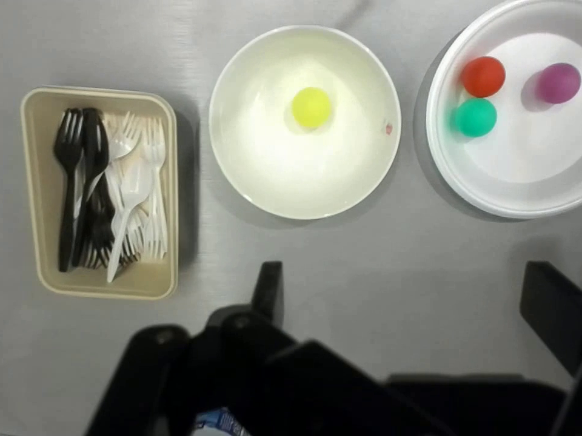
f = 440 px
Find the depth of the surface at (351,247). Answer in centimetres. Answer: 52.2
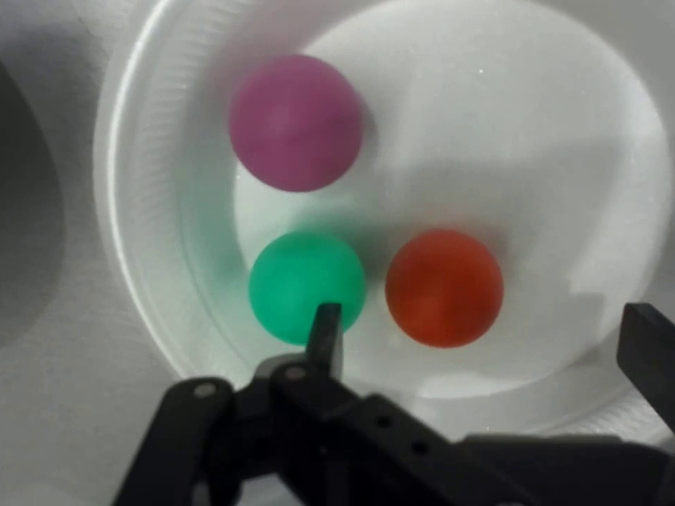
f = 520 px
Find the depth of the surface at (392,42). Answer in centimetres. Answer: 16.5
